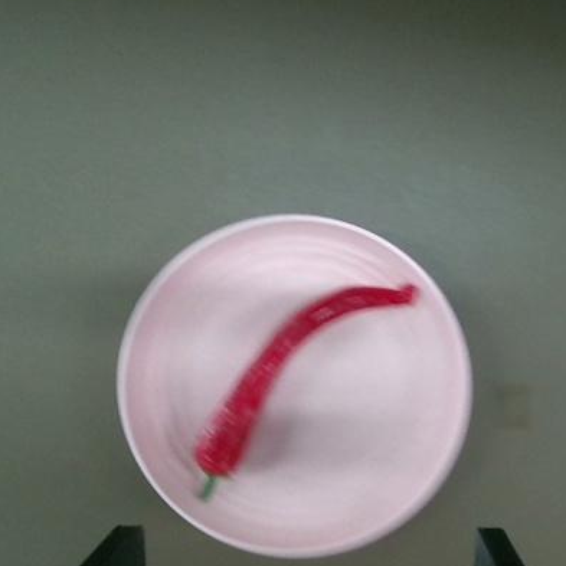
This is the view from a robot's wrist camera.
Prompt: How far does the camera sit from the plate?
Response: About 339 mm from the camera.

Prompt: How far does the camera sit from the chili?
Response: About 328 mm from the camera.

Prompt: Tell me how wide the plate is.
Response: It measures about 203 mm.

